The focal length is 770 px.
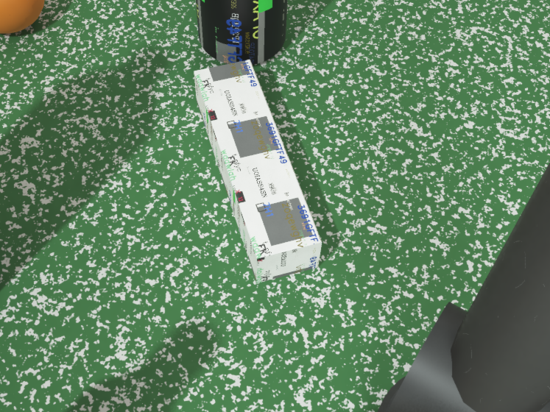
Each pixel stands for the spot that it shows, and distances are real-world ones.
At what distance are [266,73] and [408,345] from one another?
263 millimetres

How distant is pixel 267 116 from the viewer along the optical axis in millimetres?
579

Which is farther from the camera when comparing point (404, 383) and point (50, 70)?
point (50, 70)

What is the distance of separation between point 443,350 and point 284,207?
0.628 feet

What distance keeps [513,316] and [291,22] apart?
0.433 m

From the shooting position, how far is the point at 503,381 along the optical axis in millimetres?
340

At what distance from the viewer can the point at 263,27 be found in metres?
0.619

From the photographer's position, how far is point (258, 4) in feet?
1.956

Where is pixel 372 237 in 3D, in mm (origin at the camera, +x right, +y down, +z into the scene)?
(72, 23, 568)

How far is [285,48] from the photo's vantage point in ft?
2.197

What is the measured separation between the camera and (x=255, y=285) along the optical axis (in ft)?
1.783

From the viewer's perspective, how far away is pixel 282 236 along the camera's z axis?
0.522 metres

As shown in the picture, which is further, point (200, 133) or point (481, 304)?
point (200, 133)

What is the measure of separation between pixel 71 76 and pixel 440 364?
0.415 m

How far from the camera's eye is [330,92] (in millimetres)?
643

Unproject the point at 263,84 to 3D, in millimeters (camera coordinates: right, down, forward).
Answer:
(-9, -102, 646)

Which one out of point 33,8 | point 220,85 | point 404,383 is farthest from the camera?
point 33,8
